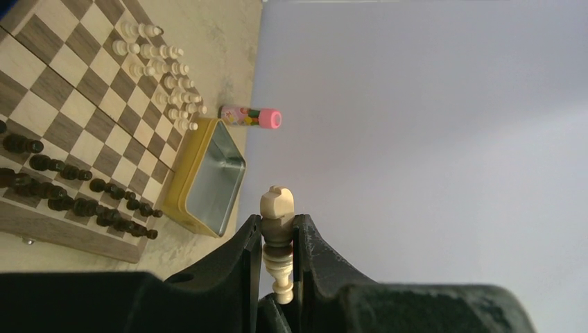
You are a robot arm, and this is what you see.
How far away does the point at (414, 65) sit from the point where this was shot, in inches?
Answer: 30.3 inches
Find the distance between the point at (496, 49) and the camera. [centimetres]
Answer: 73.3 centimetres
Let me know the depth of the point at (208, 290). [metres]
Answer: 0.040 metres
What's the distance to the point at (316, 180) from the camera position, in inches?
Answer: 32.3 inches
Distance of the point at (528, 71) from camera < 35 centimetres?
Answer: No
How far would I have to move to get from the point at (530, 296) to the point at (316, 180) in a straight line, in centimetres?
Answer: 59.0 centimetres
